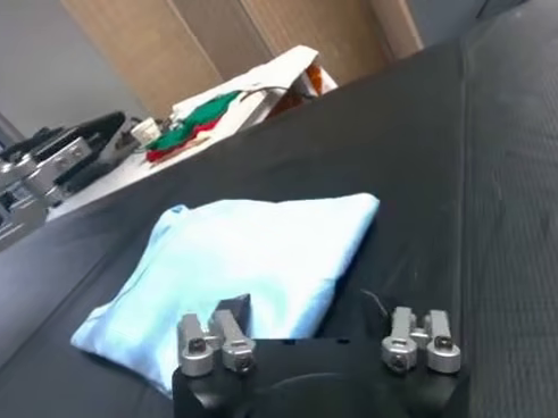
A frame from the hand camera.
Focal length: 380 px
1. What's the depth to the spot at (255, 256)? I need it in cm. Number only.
29.4
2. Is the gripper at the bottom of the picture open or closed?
It is open
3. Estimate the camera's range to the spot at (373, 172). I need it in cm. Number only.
36.7
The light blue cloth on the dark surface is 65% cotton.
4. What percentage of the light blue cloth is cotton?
The light blue cloth is 65% cotton.
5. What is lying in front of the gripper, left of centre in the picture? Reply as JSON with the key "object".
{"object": "folded light blue cloth"}
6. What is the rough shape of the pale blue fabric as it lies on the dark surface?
It is roughly a four-sided shape, like a slanted rectangle.
